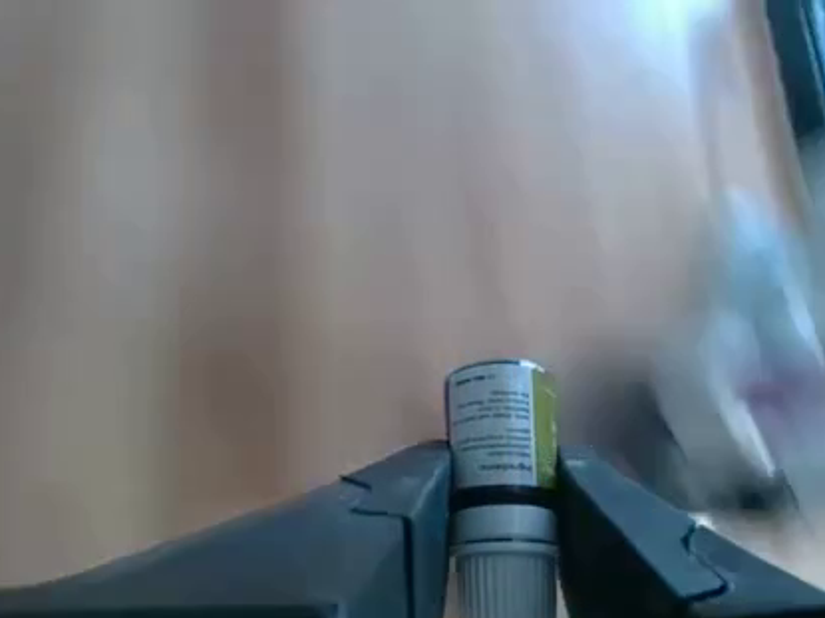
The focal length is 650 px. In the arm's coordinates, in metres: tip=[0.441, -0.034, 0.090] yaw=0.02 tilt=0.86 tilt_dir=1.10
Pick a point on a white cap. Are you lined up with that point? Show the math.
White cap: at (497, 521)
Where the gripper would land if lowered straight down: (315, 531)
Gap right in the image ≈ -0.008 m, after correcting for the viewing angle (in raw pixels, the point is right of the landing spot)
Gap up in the image ≈ -0.010 m
Image right, in the arm's axes = (cos(yaw), sin(yaw)) = (cos(0.02), sin(0.02)) = (1.000, 0.020)
Image up, in the arm's axes = (-sin(yaw), cos(yaw)) = (-0.020, 1.000)
Move = gap right × image right + gap up × image up = -0.008 × (1.000, 0.020) + (-0.010) × (-0.020, 1.000) = (-0.008, -0.010) m
Goal = tip + move = (0.441, -0.034) + (-0.008, -0.010) = (0.433, -0.044) m
Length of the move = √((-0.008)² + (-0.010)²) = 0.013 m
Lined up (within 0.02 m)? 0.013 < 0.02, so yes
